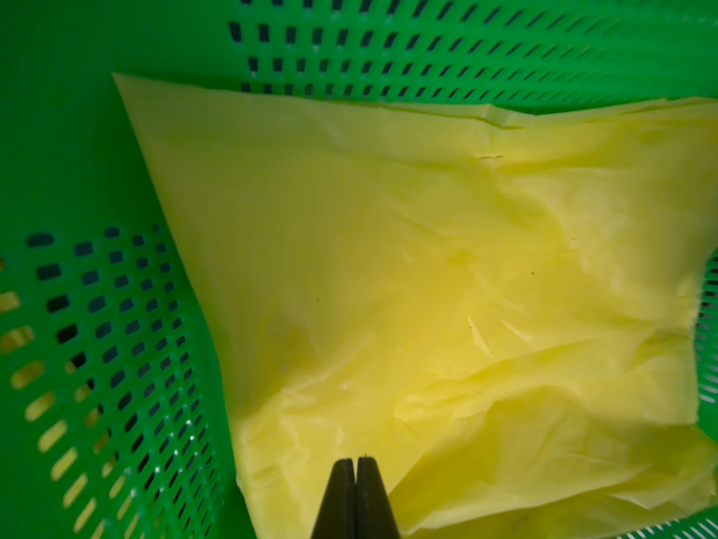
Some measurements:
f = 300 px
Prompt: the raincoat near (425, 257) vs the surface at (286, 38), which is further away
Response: the raincoat near (425, 257)

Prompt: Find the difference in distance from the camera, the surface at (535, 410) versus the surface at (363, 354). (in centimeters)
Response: about 2.5cm

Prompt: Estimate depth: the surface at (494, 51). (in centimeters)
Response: about 11.6cm

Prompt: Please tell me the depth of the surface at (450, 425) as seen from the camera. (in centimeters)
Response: about 16.4cm

